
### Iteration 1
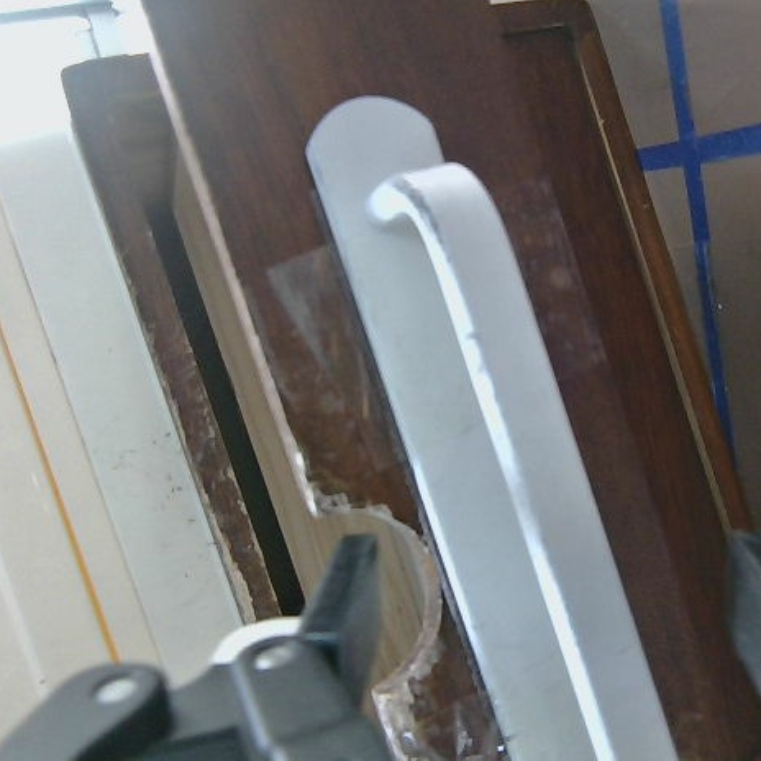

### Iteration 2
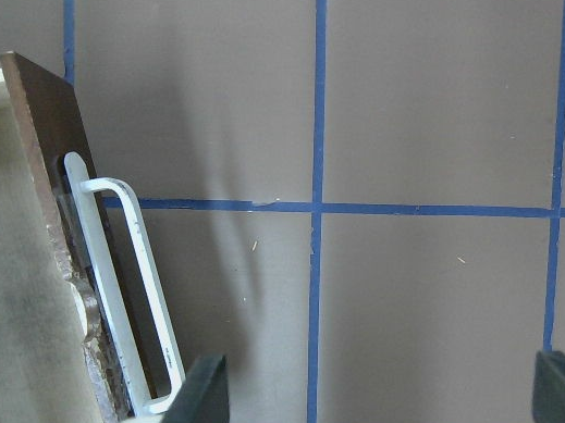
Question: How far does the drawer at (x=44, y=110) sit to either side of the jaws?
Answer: 207 millimetres to the left.

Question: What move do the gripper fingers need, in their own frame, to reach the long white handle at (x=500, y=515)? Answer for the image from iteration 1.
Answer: 11 millimetres to the left, 7 millimetres up, 2 millimetres forward.

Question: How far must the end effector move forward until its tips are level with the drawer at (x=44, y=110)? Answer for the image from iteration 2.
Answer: 184 millimetres.

